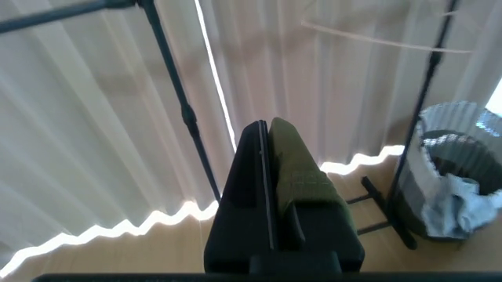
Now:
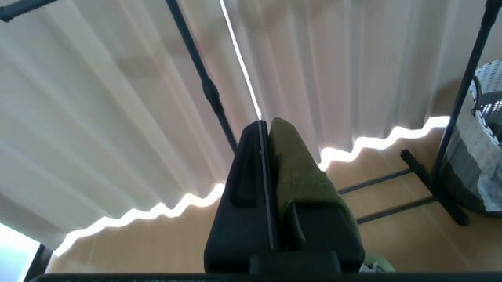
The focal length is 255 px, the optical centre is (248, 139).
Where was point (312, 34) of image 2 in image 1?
[286, 68]
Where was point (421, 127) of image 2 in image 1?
[378, 154]
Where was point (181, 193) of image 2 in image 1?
[149, 210]
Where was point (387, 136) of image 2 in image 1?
[349, 162]
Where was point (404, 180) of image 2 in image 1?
[363, 205]
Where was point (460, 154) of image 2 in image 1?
[409, 184]
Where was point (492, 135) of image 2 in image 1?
[435, 168]
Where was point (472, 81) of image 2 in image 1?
[419, 120]
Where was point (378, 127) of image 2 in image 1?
[341, 153]
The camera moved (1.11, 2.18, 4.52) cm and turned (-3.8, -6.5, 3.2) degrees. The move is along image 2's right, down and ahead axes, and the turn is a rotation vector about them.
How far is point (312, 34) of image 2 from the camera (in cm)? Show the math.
In image 1: (286, 68)
Lens distortion: small
Without the rotation = (286, 68) rotated by (3.8, 6.5, -3.2) degrees = (313, 45)
Shift in y = 45 − 34 = 11 px
Pixels from centre = 45 − 139 = -94 px
Depth = (focal length × move down − pixels from centre × move ahead) / shift = (255 × 2.18 − (-94) × 4.52) / 11 = (555.9 − (-424.88)) / 11 = 980.78 / 11 = 89.2 cm
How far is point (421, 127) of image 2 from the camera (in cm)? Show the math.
In image 1: (378, 154)
Lens distortion: small
Without the rotation = (378, 154) rotated by (3.8, 6.5, -3.2) degrees = (417, 129)
Shift in x = 417 − 421 = -4 px, too small to triangulate
Depth ≈ 126.3 cm
